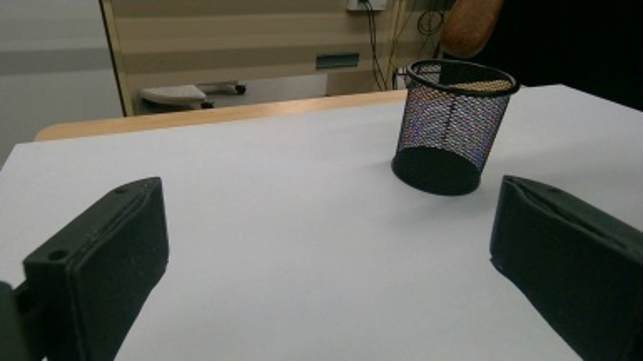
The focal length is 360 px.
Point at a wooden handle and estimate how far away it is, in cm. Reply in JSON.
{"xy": [471, 19], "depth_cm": 23.6}
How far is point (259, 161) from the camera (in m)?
0.365
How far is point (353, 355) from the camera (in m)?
0.192
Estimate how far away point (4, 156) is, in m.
1.279
